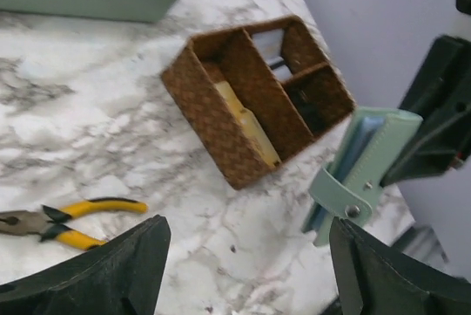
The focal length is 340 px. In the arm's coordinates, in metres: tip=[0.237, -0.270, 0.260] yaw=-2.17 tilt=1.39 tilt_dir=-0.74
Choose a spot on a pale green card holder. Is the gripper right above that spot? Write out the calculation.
Pale green card holder: at (351, 200)
Where the gripper would land: (100, 296)
Error right in the picture ≈ 0.090 m
Error up in the picture ≈ 0.041 m
Picture right, in the arm's axes = (cos(yaw), sin(yaw)) = (cos(-2.17), sin(-2.17)) = (-0.564, -0.826)
Picture up, in the arm's axes = (-sin(yaw), cos(yaw)) = (0.826, -0.564)
Move = error right * picture right + error up * picture up = 0.090 * (-0.564, -0.826) + 0.041 * (0.826, -0.564) = (-0.017, -0.097) m
Target = tip + move = (0.237, -0.270) + (-0.017, -0.097) = (0.220, -0.367) m
Distance to move = sqrt((-0.017)^2 + (-0.097)^2) = 0.098 m
Lined up (within 0.02 m)? 0.098 >= 0.02, so no
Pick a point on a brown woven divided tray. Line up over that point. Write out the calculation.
Brown woven divided tray: at (219, 56)
Where the gripper would land: (100, 296)
Error right in the picture ≈ 0.090 m
Error up in the picture ≈ 0.350 m
Picture right, in the arm's axes = (cos(yaw), sin(yaw)) = (cos(-2.17), sin(-2.17)) = (-0.564, -0.826)
Picture up, in the arm's axes = (-sin(yaw), cos(yaw)) = (0.826, -0.564)
Move = error right * picture right + error up * picture up = 0.090 * (-0.564, -0.826) + 0.350 * (0.826, -0.564) = (0.238, -0.272) m
Target = tip + move = (0.237, -0.270) + (0.238, -0.272) = (0.475, -0.542) m
Distance to move = sqrt(0.238^2 + (-0.272)^2) = 0.361 m
Lined up already (within 0.02 m)? 0.361 >= 0.02, so no
